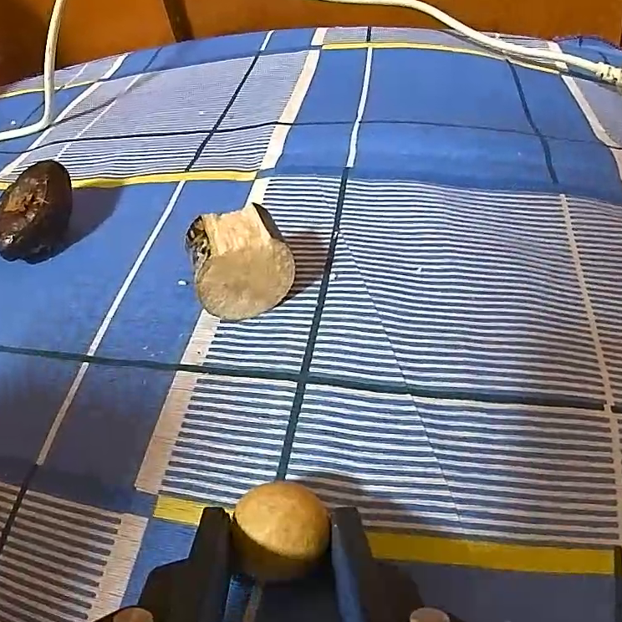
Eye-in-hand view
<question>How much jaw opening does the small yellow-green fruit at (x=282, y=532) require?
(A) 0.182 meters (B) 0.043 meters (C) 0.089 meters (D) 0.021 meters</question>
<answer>(D)</answer>
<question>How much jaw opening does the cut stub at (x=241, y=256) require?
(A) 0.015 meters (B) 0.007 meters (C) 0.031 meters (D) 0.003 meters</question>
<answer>(C)</answer>
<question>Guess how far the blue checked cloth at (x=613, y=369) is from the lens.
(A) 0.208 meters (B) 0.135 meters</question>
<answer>(B)</answer>
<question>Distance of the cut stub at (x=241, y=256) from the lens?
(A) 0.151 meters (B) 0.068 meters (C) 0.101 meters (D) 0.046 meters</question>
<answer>(A)</answer>
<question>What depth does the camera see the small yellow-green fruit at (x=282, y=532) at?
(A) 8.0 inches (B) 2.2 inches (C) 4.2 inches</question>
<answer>(C)</answer>
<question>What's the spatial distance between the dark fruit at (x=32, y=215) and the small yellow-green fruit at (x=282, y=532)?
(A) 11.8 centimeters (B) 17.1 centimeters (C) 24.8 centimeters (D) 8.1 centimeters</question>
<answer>(B)</answer>
